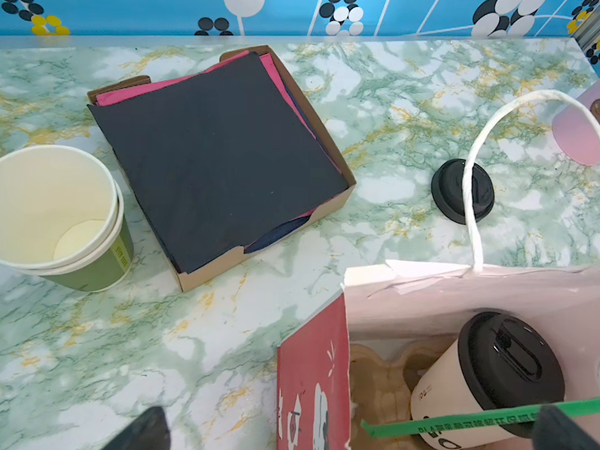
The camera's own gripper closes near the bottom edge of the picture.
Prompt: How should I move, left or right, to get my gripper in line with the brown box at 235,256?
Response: Hmm, left.

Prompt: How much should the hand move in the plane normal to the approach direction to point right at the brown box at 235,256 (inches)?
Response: Shift 4.4 in to the left and 4.8 in down.

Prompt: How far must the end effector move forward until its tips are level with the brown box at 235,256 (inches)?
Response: Around 10.3 in to go.

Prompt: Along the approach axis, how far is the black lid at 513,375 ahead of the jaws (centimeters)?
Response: 14.2 cm.

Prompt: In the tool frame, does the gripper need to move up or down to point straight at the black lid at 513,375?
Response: Shift down.

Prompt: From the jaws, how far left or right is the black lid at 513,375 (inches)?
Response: Roughly 5.1 in to the right.

